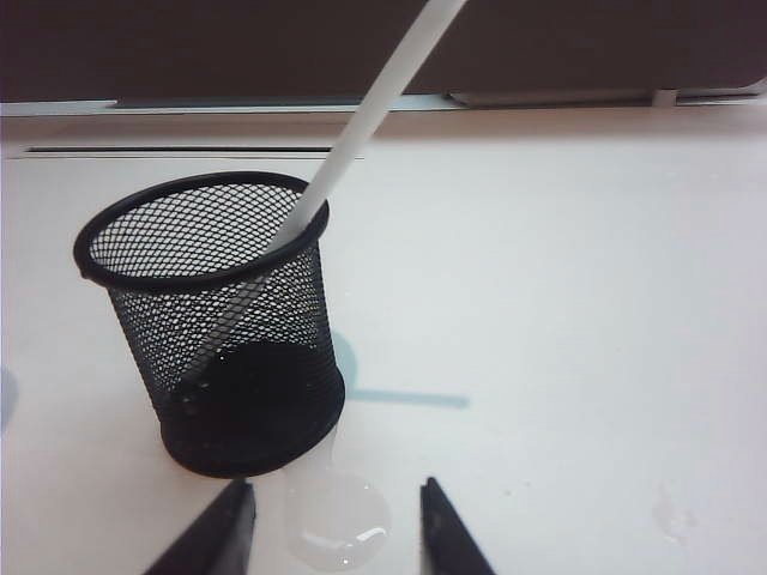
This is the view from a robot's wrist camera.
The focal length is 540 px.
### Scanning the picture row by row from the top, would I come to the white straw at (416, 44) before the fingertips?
yes

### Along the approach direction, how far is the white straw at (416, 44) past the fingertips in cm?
approx. 9.0cm

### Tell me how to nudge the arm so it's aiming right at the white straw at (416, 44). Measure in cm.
right 1.4cm and up 6.1cm

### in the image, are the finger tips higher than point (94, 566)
yes

